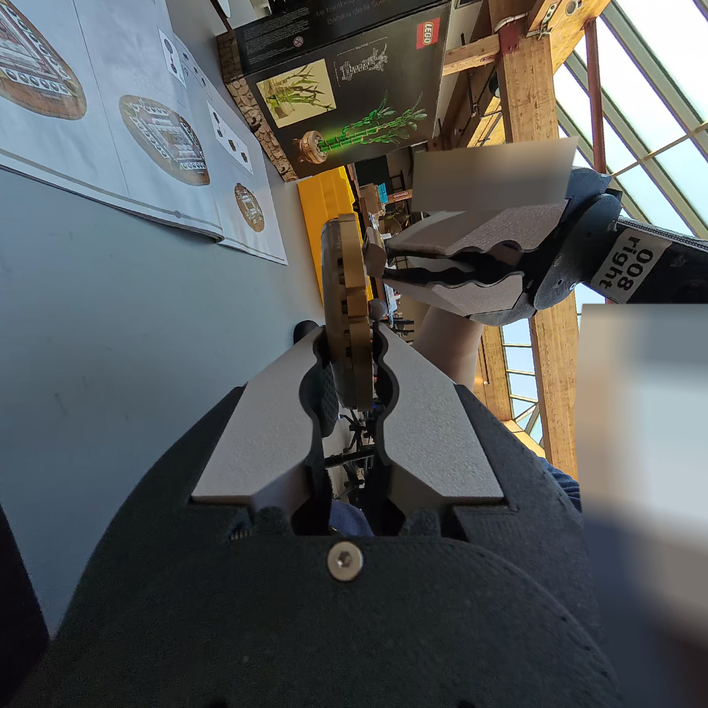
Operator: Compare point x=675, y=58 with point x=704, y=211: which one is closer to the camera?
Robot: Point x=675, y=58
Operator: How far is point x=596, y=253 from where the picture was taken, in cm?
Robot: 19.3 centimetres
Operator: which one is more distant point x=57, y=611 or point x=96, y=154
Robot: Point x=96, y=154
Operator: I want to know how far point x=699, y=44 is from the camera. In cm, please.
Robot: 329.0 centimetres
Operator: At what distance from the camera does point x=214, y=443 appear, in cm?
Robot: 7.6 centimetres
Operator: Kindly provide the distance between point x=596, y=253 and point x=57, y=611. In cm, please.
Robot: 32.3 centimetres
